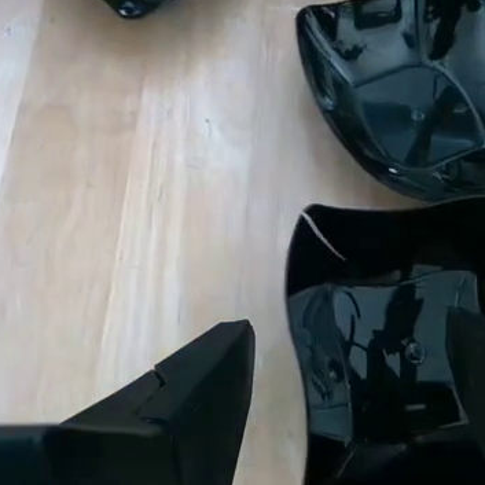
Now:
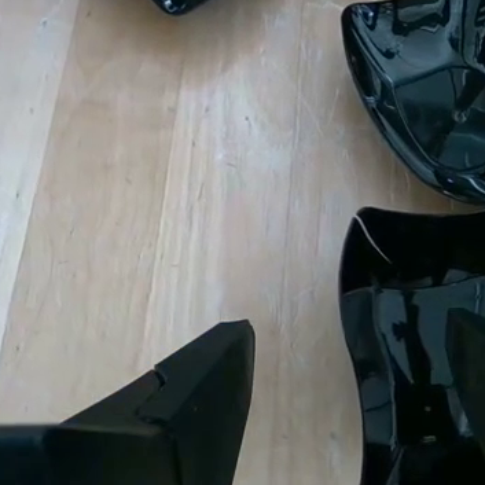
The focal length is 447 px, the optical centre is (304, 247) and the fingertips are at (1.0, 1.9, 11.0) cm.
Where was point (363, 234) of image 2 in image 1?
[312, 231]
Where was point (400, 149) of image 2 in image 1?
[353, 147]
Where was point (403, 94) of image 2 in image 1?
[361, 94]
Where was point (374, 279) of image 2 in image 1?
[328, 276]
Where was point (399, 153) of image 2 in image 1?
[352, 151]
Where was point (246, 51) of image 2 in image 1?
[207, 54]
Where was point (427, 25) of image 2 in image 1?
[383, 24]
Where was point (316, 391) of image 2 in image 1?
[273, 389]
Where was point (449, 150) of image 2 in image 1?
[407, 148]
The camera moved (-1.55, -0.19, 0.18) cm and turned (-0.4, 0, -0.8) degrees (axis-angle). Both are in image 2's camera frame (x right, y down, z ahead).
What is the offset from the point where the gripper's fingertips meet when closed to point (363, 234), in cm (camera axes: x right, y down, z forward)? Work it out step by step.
Same point in image 1: (312, 231)
Lens distortion: small
With the camera's turn undone = (312, 231) rotated by (0.4, 0, 0.8) degrees = (312, 228)
Disparity in x = 312 - 363 = -51 px
Pixels from centre = 312 - 304 = 8 px
Depth = (focal length * move right - pixels from centre * move ahead) / disparity = (447 * (-1.55) - 8 * 0.18) / (-51) = (-692.85 - 1.44) / (-51) = -694.29 / (-51) = 13.6 cm
Right of the camera = (x - centre x) * depth / focal length = (363 - 304) * 13.6 / 447 = 1.8 cm
Down from the camera = (y - centre y) * depth / focal length = (234 - 247) * 13.6 / 447 = -0.4 cm
Offset = (right, down, depth) - fingertips = (1.8, -0.4, 13.6) - (1.0, 1.9, 11.0) = (0.8, -2.3, 2.6) cm
If I closed now, would that point be between the fingertips? no
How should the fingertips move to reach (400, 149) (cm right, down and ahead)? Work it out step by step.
Same point in image 1: (353, 147)
Lens distortion: small
With the camera's turn undone = (353, 147) rotated by (0.4, 0, 0.8) degrees = (354, 144)
Disparity in x = 354 - 400 = -46 px
Pixels from centre = 354 - 304 = 50 px
Depth = (focal length * move right - pixels from centre * move ahead) / disparity = (447 * (-1.55) - 50 * 0.18) / (-46) = (-692.85 - 9) / (-46) = -701.85 / (-46) = 15.3 cm
Right of the camera = (x - centre x) * depth / focal length = (400 - 304) * 15.3 / 447 = 3.3 cm
Down from the camera = (y - centre y) * depth / focal length = (149 - 247) * 15.3 / 447 = -3.4 cm
Offset = (right, down, depth) - fingertips = (3.3, -3.4, 15.3) - (1.0, 1.9, 11.0) = (2.3, -5.3, 4.3) cm
If I closed now, would that point be between the fingertips? no
